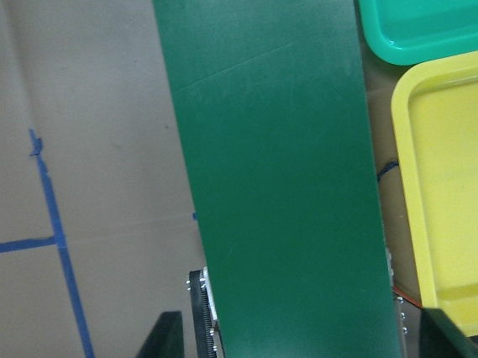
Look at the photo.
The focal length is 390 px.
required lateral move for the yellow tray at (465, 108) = right
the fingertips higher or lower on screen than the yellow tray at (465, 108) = lower
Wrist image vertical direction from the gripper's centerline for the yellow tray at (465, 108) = up
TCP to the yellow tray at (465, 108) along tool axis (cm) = 21.6
